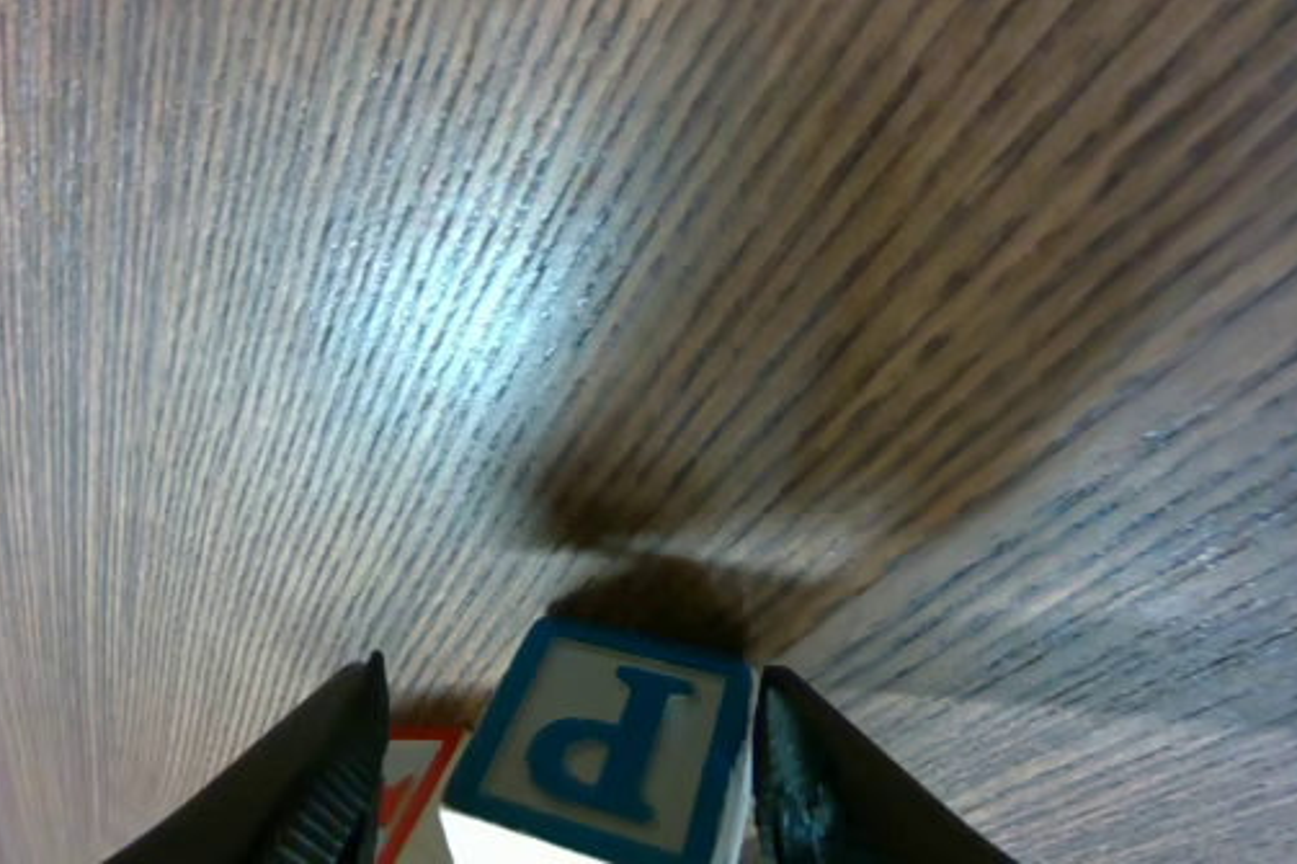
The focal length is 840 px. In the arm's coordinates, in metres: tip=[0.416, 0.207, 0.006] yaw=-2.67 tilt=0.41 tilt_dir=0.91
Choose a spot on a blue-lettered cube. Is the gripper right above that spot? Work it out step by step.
Blue-lettered cube: pixel (604, 769)
Where the gripper would land: (567, 704)
Gap right in the picture ≈ 0.006 m
Gap up in the picture ≈ -0.003 m
Picture right, in the arm's axes = (cos(yaw), sin(yaw)) = (cos(-2.67), sin(-2.67)) = (-0.891, -0.454)
Picture up, in the arm's axes = (-sin(yaw), cos(yaw)) = (0.454, -0.891)
Move = gap right * picture right + gap up * picture up = 0.006 * (-0.891, -0.454) + (-0.003) * (0.454, -0.891) = (-0.007, 0.000) m
New position = tip + move = (0.416, 0.207) + (-0.007, 0.000) = (0.409, 0.207) m
Distance to move = sqrt((-0.007)^2 + 0.000^2) = 0.007 m
Lined up (within 0.02 m)? 0.007 < 0.02, so yes
